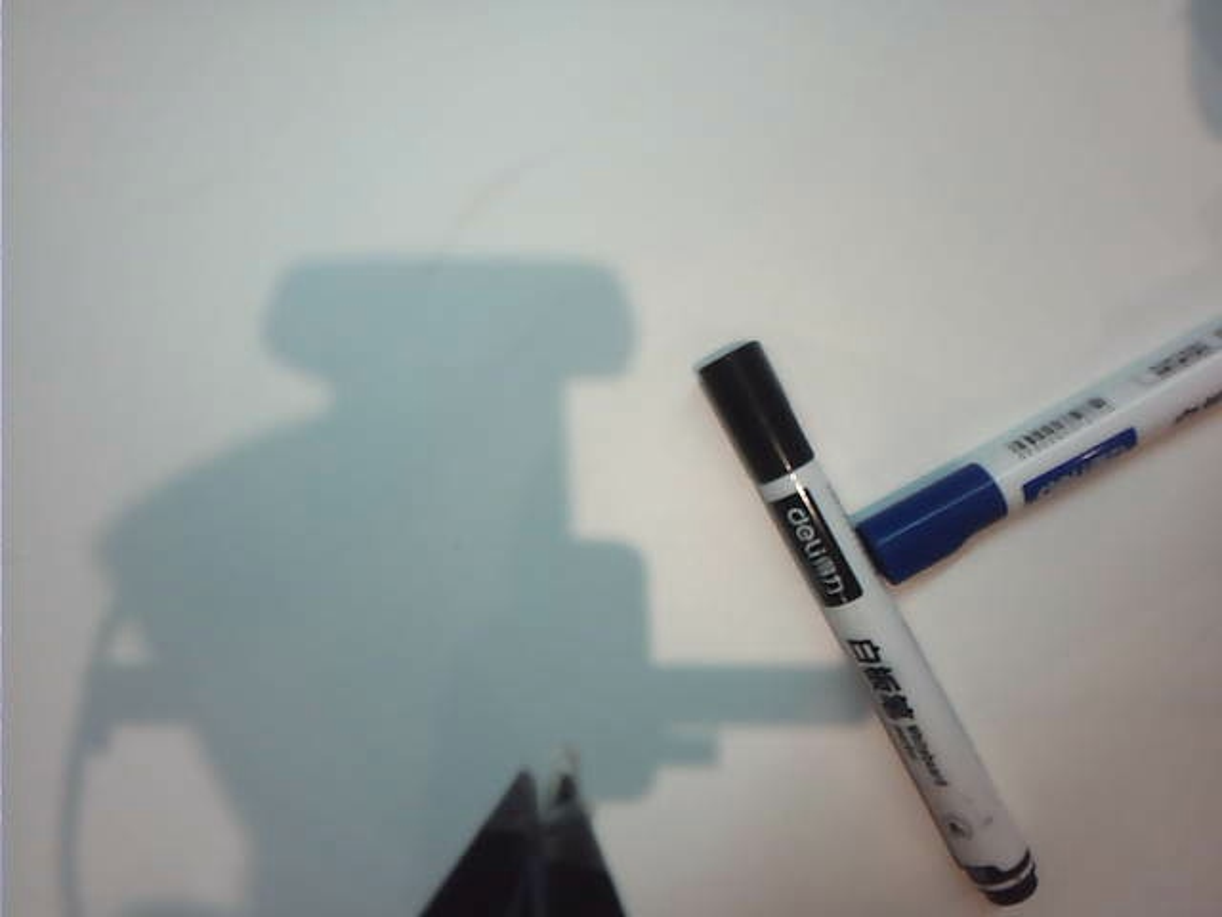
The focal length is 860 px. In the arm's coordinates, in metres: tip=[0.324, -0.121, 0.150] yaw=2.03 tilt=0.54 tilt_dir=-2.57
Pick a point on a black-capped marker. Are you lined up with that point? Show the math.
Black-capped marker: at (867, 625)
Where the gripper would land: (620, 629)
Offset right in the picture ~ 0.057 m
Offset up in the picture ~ 0.005 m
Picture right, in the arm's axes = (cos(yaw), sin(yaw)) = (cos(2.03), sin(2.03)) = (-0.443, 0.896)
Picture up, in the arm's axes = (-sin(yaw), cos(yaw)) = (-0.896, -0.443)
Move = offset right * picture right + offset up * picture up = 0.057 * (-0.443, 0.896) + 0.005 * (-0.896, -0.443) = (-0.030, 0.049) m
Target = tip + move = (0.324, -0.121) + (-0.030, 0.049) = (0.294, -0.072) m
Length of the move = sqrt((-0.030)**2 + 0.049**2) = 0.057 m
Lined up (within 0.02 m)? 0.057 >= 0.02, so no
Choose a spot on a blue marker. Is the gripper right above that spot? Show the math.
Blue marker: at (1039, 474)
Where the gripper would land: (620, 629)
Offset right in the picture ~ 0.094 m
Offset up in the picture ~ 0.039 m
Picture right, in the arm's axes = (cos(yaw), sin(yaw)) = (cos(2.03), sin(2.03)) = (-0.443, 0.896)
Picture up, in the arm's axes = (-sin(yaw), cos(yaw)) = (-0.896, -0.443)
Move = offset right * picture right + offset up * picture up = 0.094 * (-0.443, 0.896) + 0.039 * (-0.896, -0.443) = (-0.077, 0.067) m
Target = tip + move = (0.324, -0.121) + (-0.077, 0.067) = (0.247, -0.054) m
Length of the move = sqrt((-0.077)**2 + 0.067**2) = 0.102 m
Lined up (within 0.02 m)? 0.102 >= 0.02, so no
